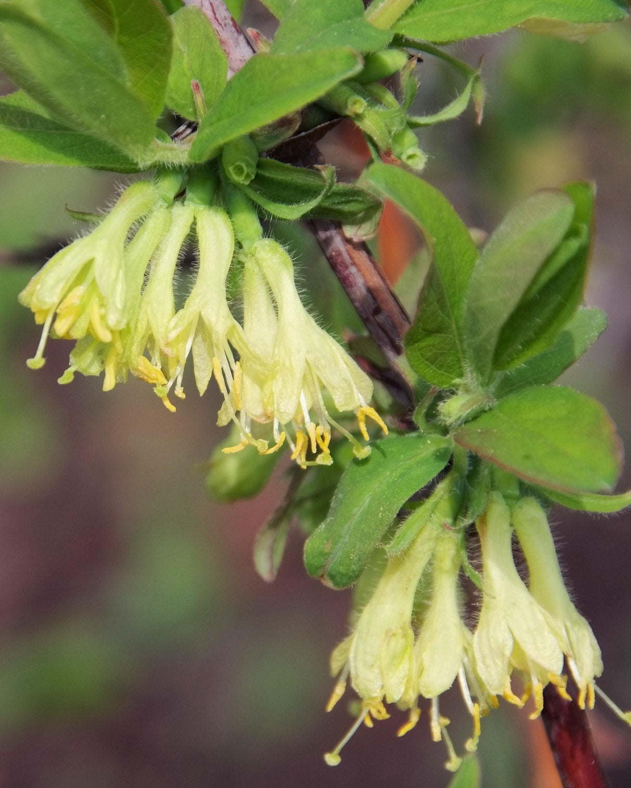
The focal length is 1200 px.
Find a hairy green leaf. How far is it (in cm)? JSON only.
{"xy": [442, 277], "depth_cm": 8.4}
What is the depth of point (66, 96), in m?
0.079
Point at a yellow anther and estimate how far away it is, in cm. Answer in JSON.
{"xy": [237, 386], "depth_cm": 8.8}
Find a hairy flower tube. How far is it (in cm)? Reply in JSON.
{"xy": [382, 638], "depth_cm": 9.5}
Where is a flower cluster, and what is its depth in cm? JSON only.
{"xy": [206, 329], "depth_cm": 9.0}
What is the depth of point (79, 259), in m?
0.085
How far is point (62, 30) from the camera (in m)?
0.077
